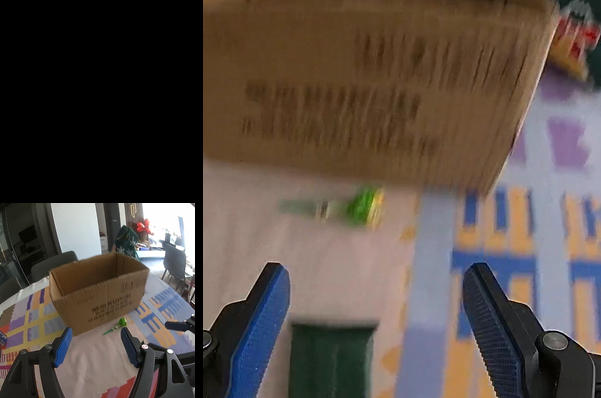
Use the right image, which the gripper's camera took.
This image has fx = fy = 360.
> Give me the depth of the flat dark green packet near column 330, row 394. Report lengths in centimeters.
18
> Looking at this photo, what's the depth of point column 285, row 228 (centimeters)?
25
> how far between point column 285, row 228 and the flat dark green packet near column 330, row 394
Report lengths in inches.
5
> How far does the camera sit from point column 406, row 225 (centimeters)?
25
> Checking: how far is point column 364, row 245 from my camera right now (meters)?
0.24
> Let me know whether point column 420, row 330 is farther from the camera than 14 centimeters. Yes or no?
Yes
